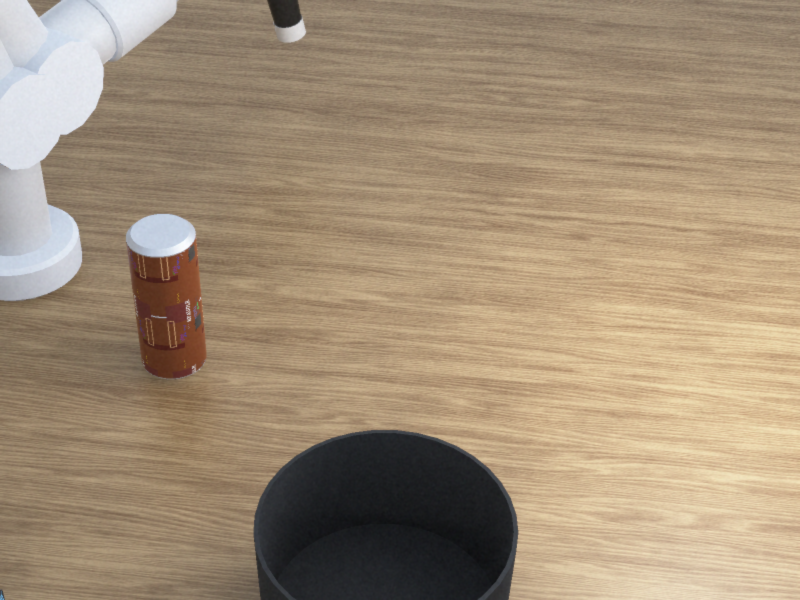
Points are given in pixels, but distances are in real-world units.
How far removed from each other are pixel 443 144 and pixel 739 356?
0.396 metres

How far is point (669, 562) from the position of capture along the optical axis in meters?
0.991

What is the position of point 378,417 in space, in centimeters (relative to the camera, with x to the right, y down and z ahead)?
(-1.7, 9.3, 109.8)

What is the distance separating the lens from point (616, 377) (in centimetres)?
114.0

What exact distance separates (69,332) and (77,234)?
0.329 feet

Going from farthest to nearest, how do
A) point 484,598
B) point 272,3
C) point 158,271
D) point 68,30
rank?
1. point 272,3
2. point 68,30
3. point 158,271
4. point 484,598

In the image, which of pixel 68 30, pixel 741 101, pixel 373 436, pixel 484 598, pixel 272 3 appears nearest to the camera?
pixel 484 598

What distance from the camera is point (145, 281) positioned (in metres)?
1.058

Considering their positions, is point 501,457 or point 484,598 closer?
point 484,598

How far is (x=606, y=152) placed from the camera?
4.580 feet

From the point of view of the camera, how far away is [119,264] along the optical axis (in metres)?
1.239

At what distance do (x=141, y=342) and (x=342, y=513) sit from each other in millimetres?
236

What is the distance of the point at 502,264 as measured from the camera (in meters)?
1.252

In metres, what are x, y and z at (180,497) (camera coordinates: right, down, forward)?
(-0.163, 0.147, 1.028)

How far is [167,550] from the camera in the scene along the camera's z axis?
3.245ft

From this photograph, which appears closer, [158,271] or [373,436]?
[373,436]

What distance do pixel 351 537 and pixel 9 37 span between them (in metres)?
0.469

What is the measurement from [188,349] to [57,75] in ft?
0.808

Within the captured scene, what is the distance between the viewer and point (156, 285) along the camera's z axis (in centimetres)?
105.7

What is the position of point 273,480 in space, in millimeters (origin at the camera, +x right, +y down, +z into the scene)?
(-84, 119, 915)

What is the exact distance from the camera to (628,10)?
1.629 meters

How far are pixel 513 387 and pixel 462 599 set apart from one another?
22.4 cm

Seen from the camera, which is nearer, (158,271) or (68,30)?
(158,271)
